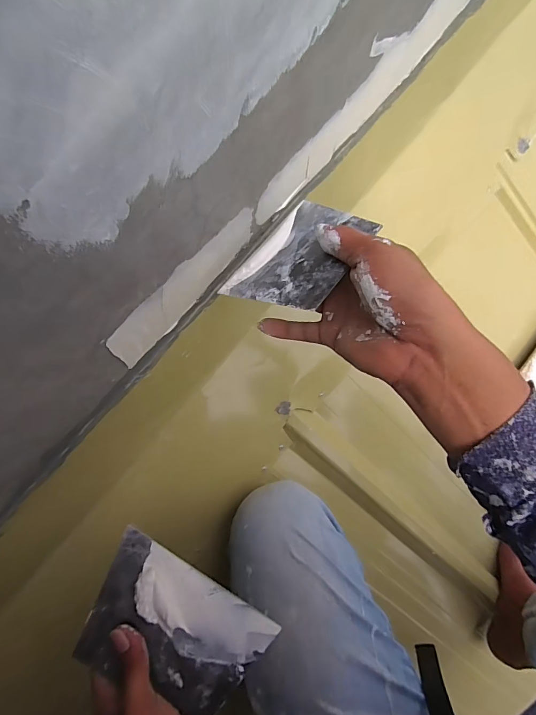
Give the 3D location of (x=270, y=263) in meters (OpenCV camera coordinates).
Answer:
(0.002, -0.073, 0.288)

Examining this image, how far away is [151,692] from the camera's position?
10.74 inches

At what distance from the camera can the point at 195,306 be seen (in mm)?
345

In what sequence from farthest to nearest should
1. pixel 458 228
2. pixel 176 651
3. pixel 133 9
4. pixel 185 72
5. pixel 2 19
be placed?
pixel 458 228, pixel 176 651, pixel 185 72, pixel 133 9, pixel 2 19

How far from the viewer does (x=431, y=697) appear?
385 mm

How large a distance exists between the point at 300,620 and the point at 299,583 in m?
0.033

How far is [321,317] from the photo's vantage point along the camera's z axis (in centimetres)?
28.4

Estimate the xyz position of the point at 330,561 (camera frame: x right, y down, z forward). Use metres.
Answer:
(0.070, 0.229, 0.412)

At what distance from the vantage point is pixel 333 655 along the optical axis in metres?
0.366

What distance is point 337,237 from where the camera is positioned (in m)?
0.241

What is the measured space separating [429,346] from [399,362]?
20 mm

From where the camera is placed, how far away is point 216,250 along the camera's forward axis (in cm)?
29.4

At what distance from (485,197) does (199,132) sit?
1.858ft

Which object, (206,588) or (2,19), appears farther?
(206,588)

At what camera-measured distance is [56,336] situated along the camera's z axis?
7.92 inches

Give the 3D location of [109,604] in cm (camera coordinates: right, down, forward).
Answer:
(-13.1, 20.3, 30.4)

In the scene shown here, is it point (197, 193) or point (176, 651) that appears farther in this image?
point (176, 651)

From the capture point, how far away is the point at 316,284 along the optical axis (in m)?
0.252

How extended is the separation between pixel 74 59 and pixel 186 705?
0.400 m

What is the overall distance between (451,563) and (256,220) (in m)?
0.643

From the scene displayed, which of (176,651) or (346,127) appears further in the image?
(346,127)

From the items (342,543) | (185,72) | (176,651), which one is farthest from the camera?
(342,543)

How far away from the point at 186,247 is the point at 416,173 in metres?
0.438
